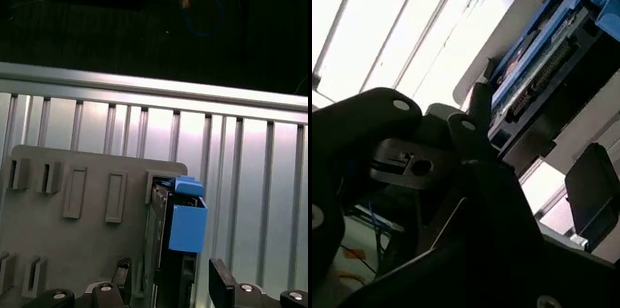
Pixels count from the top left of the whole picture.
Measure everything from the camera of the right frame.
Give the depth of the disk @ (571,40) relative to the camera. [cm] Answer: 12.5
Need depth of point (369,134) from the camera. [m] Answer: 0.096
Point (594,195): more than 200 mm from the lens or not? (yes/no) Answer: No
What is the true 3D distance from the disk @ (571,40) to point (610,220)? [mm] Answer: 64
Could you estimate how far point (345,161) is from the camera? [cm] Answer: 9.2
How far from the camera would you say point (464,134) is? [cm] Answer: 11.1
